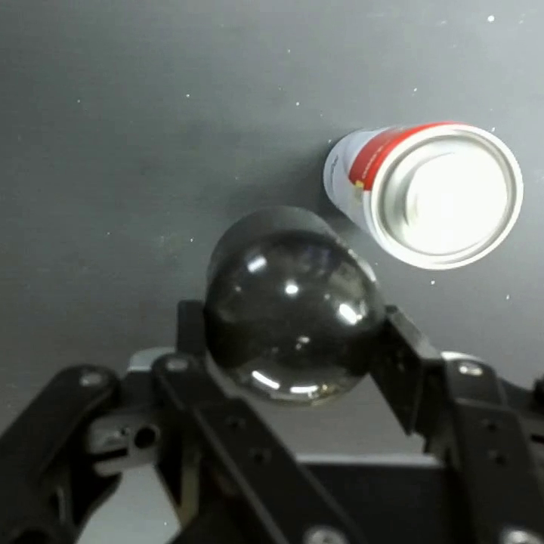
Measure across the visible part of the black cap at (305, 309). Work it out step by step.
Physical size ≈ 4.8 cm
Opposite edges: (207, 280), (376, 331)
Size in the image = √((376 − 207)² + (331 − 280)²) = 177 px
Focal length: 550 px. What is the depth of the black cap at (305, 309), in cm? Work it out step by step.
Distance = focal length × physical size ÷ size in the image = 550 × 4.8 ÷ 177 = 14.9 cm
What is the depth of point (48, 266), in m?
0.373
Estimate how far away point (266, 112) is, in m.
0.333
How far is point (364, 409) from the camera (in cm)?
37.3
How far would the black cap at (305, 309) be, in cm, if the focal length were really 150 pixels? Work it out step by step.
Distance = focal length × physical size ÷ size in the image = 150 × 4.8 ÷ 177 = 4.1 cm
